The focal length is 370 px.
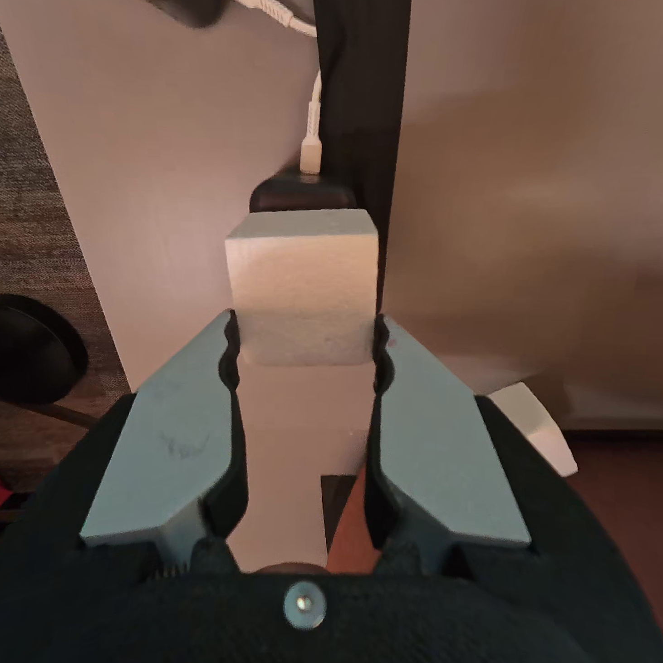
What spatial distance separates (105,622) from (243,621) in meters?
0.018

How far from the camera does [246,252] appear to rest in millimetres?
117

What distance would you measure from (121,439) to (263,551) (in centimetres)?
44.8

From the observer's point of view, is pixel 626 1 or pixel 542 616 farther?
pixel 626 1

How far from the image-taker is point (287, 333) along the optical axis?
0.432ft

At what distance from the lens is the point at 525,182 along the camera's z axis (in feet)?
0.707

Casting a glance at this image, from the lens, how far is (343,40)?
183 millimetres

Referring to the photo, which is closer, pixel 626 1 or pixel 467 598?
pixel 467 598

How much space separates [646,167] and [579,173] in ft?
0.112

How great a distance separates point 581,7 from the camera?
182 millimetres

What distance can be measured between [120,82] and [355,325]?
18.0cm

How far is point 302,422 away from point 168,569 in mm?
233

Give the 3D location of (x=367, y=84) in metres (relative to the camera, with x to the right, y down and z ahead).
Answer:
(0.016, -0.122, 0.192)

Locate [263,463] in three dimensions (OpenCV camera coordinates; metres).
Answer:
(-0.074, 0.139, 0.368)

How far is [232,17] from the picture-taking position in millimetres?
178

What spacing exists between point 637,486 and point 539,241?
0.206 meters

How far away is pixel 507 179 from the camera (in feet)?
0.704

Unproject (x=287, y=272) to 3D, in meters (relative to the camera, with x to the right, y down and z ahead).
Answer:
(-0.016, -0.018, 0.120)

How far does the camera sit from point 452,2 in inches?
7.06

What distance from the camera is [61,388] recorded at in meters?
1.126
